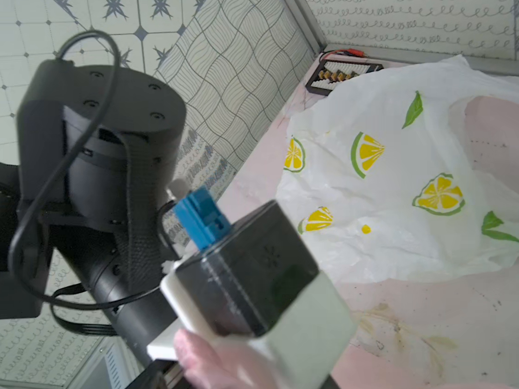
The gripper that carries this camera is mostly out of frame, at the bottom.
Prompt: Compute the distance from the fingertips to the white plastic bag @ (424, 222). Spell it out.
Response: Thirty-five centimetres

